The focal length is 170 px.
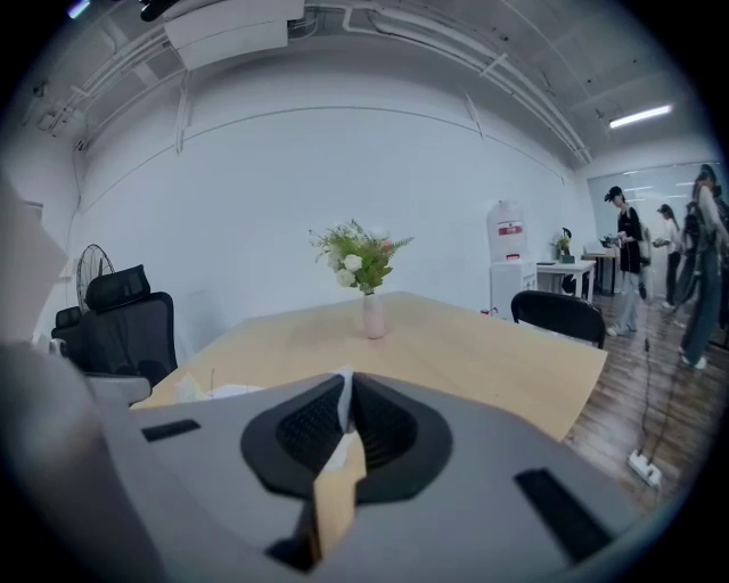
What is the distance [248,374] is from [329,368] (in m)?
0.20

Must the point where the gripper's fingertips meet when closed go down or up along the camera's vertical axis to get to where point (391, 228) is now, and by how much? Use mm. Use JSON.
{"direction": "up", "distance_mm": 438}

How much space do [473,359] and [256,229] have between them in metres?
1.11

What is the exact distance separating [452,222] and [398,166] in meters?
0.55

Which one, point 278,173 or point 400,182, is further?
point 400,182

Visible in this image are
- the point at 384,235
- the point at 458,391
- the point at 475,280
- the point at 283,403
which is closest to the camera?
the point at 283,403

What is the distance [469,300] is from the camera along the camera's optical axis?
3.956ft

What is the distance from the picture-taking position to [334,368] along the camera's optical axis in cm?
35.0

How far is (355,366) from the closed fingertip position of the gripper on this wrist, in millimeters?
265

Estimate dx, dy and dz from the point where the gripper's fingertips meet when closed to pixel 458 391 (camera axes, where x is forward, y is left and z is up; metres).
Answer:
(0.116, -0.165, -0.105)

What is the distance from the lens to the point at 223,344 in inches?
21.36

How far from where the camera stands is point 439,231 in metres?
1.09

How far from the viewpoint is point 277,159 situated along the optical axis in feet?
2.78

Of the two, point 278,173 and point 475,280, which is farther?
point 475,280

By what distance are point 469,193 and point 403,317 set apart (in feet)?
4.06

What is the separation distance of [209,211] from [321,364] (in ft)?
3.73

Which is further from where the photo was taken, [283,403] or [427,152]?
[427,152]

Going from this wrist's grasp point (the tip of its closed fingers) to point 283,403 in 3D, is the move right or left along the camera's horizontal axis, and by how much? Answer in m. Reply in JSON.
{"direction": "left", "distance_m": 0.027}

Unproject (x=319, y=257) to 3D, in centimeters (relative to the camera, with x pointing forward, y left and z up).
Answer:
(95.9, 21.6, 18.4)

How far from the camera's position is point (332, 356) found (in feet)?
1.32

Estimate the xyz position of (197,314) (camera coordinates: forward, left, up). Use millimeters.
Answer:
(848, 1007, -157)

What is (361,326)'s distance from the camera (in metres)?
0.58

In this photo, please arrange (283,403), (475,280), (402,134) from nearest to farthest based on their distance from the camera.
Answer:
(283,403) → (402,134) → (475,280)

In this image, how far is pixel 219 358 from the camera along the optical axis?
1.402 ft

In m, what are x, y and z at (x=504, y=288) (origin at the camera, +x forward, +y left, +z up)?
(1.106, -1.147, 0.011)

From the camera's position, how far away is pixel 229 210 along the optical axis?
82.8 cm

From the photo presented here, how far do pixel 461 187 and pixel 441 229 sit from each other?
0.43m
